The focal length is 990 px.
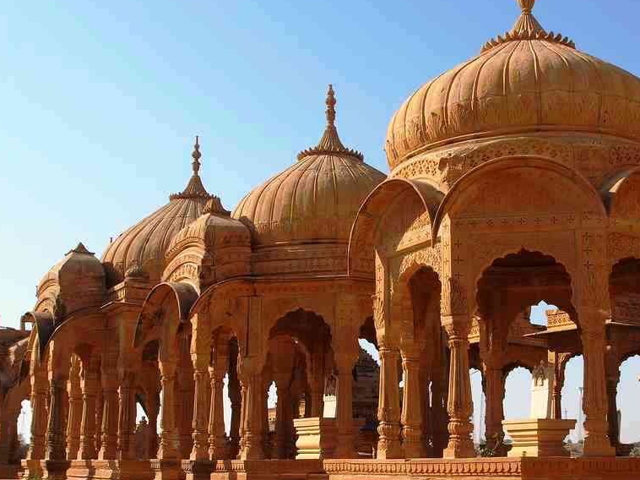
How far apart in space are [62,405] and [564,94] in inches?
683

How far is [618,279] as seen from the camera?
14.7 m

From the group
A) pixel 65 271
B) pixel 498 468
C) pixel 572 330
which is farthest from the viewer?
pixel 65 271

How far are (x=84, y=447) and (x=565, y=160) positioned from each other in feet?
48.5

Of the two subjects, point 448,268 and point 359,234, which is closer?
point 448,268

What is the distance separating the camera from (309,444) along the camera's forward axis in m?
16.3

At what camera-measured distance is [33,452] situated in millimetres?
25752

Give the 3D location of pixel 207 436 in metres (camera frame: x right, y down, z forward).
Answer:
(-2.03, 3.55, 17.90)

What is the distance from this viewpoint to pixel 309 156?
1993 cm

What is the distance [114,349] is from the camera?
22945 mm

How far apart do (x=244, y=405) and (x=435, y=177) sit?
21.7ft

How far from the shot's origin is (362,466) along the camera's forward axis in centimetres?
1271

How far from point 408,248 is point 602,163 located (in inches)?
110

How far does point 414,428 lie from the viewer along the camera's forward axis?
1289 centimetres

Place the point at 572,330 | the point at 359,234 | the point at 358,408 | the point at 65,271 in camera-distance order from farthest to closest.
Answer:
the point at 358,408, the point at 65,271, the point at 572,330, the point at 359,234

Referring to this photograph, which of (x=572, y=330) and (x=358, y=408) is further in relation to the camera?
(x=358, y=408)

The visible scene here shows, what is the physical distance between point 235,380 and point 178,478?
7.26 m

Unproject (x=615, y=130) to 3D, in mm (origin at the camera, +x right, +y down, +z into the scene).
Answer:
(3960, -1462, 13150)

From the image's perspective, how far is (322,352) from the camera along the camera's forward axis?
22.7 metres

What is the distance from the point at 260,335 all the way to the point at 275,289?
34.0 inches

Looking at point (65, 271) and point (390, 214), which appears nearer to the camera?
point (390, 214)

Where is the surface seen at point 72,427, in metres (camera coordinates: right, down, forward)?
(-6.15, 4.68, 24.95)

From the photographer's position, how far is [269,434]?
2260 centimetres
